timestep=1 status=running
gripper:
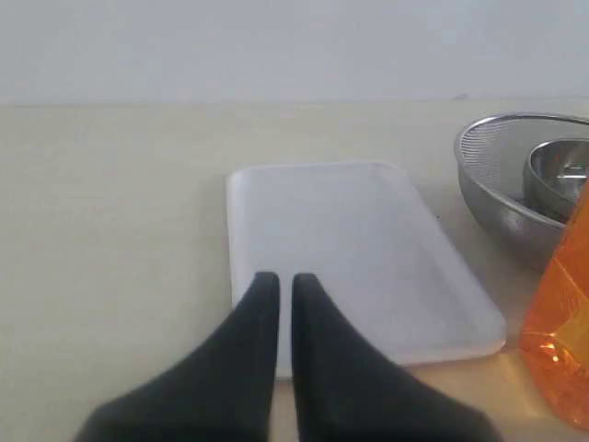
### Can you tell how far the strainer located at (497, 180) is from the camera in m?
about 0.445 metres

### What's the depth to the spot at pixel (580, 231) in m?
about 0.256 metres

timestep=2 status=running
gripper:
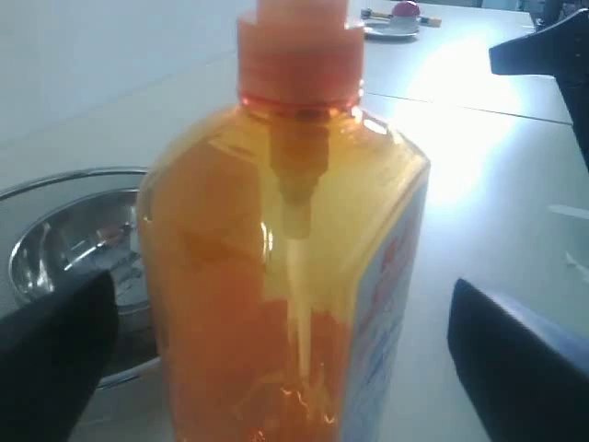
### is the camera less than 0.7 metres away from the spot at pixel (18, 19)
yes

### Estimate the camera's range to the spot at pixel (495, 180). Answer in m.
about 0.547 metres

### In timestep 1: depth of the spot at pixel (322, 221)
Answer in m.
about 0.427 metres

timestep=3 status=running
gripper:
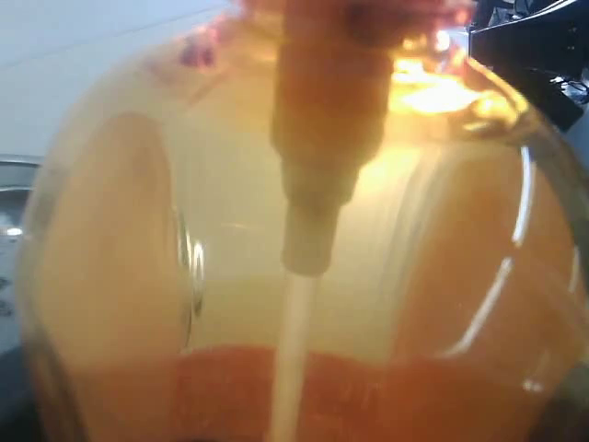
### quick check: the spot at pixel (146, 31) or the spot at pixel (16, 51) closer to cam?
the spot at pixel (16, 51)

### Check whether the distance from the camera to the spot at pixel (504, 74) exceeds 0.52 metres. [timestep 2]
no

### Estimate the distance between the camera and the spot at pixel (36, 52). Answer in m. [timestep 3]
about 0.620 metres

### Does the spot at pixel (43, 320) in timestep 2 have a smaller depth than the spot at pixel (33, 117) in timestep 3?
yes

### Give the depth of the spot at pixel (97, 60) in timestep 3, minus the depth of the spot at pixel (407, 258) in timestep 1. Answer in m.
0.260 metres

